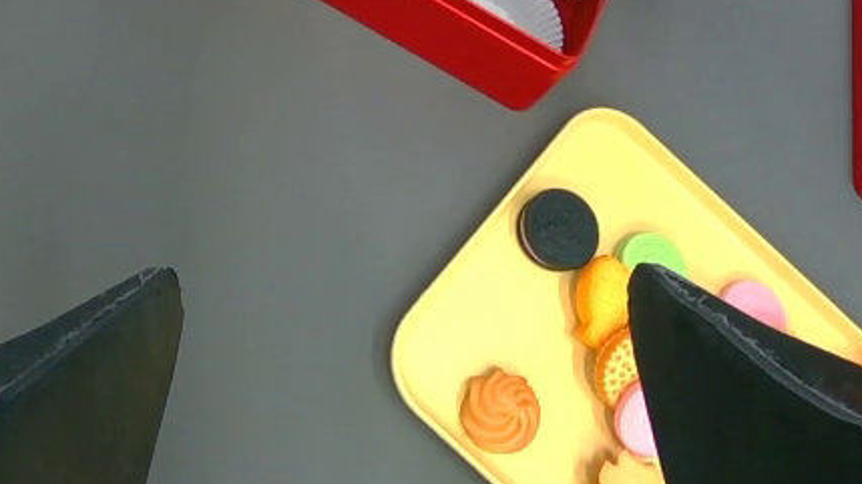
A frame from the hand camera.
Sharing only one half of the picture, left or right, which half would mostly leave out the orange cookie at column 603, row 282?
Left.
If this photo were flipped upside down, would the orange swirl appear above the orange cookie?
Yes.
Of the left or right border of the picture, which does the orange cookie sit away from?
Left.
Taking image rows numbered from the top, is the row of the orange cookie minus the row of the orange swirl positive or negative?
Negative.
